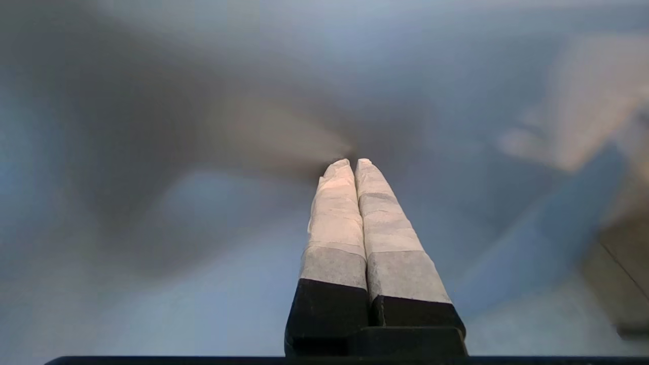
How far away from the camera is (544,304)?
0.944 meters

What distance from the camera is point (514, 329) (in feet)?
3.094

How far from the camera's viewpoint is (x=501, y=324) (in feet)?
3.151
